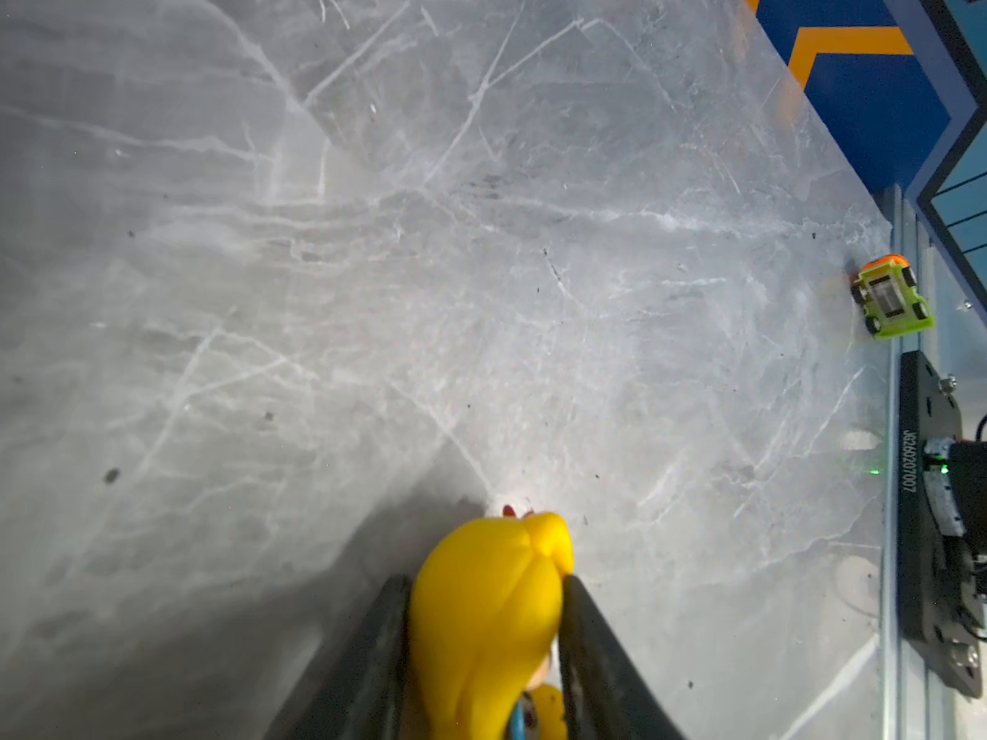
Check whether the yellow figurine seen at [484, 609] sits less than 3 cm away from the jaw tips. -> Yes.
